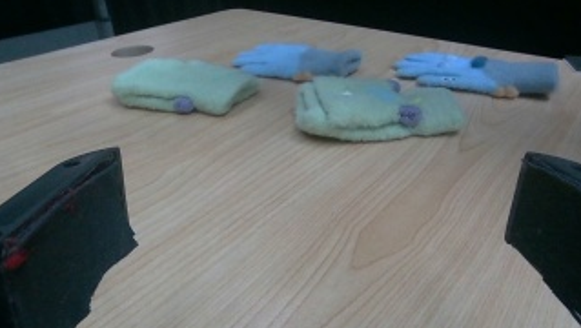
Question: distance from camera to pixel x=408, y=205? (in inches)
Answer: Approximately 8.4in.

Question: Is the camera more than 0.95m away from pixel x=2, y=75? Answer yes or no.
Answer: No.

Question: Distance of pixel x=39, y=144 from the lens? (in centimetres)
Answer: Approximately 27.5cm.

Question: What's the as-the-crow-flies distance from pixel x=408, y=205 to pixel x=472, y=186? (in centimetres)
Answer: Approximately 4.3cm.

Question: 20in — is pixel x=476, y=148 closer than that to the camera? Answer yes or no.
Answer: Yes.

